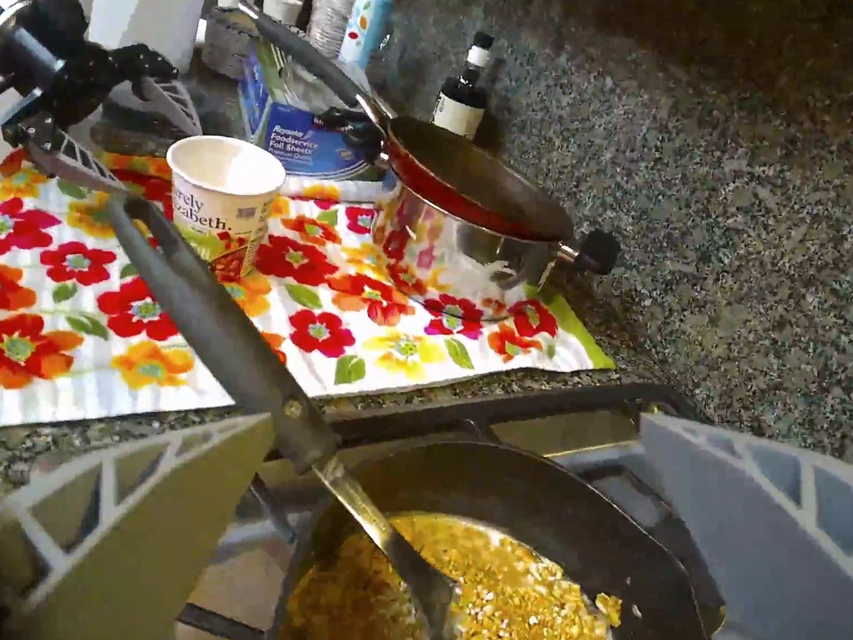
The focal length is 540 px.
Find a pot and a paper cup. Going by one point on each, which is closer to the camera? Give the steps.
Pot: pixel (514, 490), depth: about 23.3 cm
Paper cup: pixel (212, 160), depth: about 43.8 cm
Compare the depths: 23.3 < 43.8
Closer to the camera: pot
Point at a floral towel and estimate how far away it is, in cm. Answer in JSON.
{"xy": [58, 333], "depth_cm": 33.1}
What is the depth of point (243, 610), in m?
0.241
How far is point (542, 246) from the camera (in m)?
0.496
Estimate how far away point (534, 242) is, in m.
0.486
